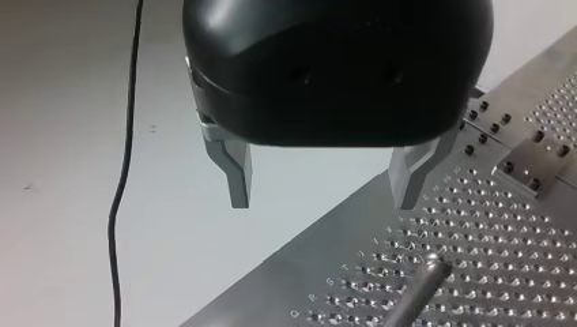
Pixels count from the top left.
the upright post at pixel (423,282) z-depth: 18.0 centimeters
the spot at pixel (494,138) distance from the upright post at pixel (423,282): 35.9 centimeters
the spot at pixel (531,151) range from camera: 46.2 centimeters
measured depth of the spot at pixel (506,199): 41.5 centimeters
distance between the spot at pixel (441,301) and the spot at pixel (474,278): 4.0 centimeters
